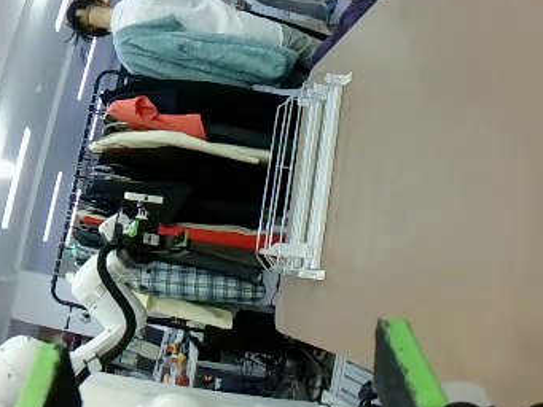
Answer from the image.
Compare the depth of point [322, 288] and point [422, 258]; which is closer to the camera? -> point [422, 258]
Kindly provide the distance between point [422, 258] and point [414, 2]. [m] No need to be exact. Number only. -> 0.43
Which one's nearer, point [425, 226] or point [392, 43]? -> point [425, 226]
Would you say point [425, 390] lies more than 0.07 m from where the camera is? Return a boolean. -> true
What's the 3D distance point [526, 210] to point [322, 288] in m? No need to be exact. Number only. -> 0.56
